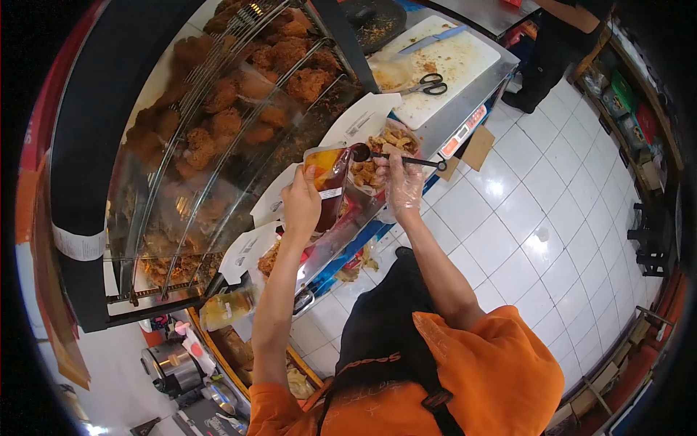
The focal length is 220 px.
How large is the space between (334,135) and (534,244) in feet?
4.785

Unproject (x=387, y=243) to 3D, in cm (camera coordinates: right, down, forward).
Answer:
(20.5, 15.5, 141.4)

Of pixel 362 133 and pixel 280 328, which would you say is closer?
pixel 280 328

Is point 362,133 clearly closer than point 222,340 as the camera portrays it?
Yes

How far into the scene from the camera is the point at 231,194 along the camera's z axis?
484 millimetres

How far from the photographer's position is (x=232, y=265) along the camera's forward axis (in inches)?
22.43

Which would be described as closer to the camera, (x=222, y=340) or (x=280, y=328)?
(x=280, y=328)

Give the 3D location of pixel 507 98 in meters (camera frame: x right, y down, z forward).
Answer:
(1.164, -0.930, 1.218)

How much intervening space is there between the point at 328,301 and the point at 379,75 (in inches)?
59.03

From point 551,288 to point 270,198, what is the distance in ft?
5.843

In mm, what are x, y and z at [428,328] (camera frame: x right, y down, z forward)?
(113, 169, 303)

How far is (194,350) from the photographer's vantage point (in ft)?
2.854

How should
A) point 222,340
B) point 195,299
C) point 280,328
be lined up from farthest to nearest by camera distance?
point 222,340, point 195,299, point 280,328

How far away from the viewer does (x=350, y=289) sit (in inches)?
62.97

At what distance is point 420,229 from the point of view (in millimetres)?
414

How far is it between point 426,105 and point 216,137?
52.9 centimetres

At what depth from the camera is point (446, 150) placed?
0.812 m

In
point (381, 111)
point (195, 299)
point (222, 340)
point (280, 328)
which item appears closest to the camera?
point (280, 328)

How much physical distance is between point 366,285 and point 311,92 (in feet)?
4.484

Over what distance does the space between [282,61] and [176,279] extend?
71.7cm

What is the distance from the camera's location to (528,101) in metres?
1.061

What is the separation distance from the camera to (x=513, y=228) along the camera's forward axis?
1187 millimetres

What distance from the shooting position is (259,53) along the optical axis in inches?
12.34
